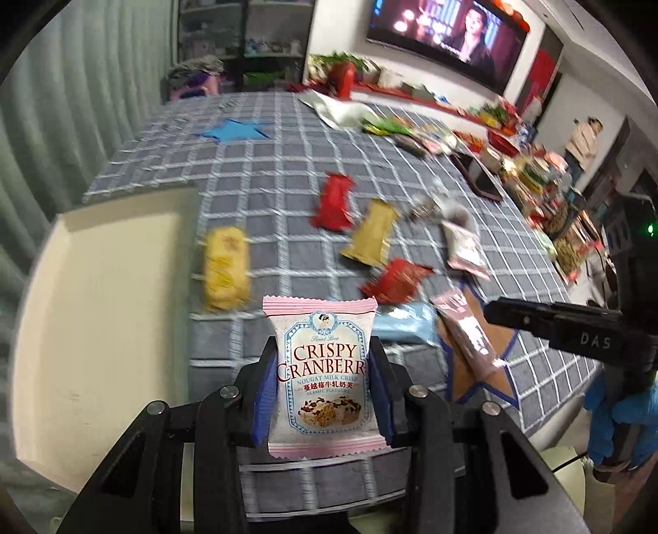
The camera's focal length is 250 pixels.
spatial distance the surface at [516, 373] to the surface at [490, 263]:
5.6 inches.
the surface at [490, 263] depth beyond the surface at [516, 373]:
3.1 inches.
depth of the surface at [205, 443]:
2.0 inches.
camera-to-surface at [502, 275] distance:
10.2 inches.
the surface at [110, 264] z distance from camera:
7.2 inches.
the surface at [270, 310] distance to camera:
4.5 inches.
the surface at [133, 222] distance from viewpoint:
8.4 inches.
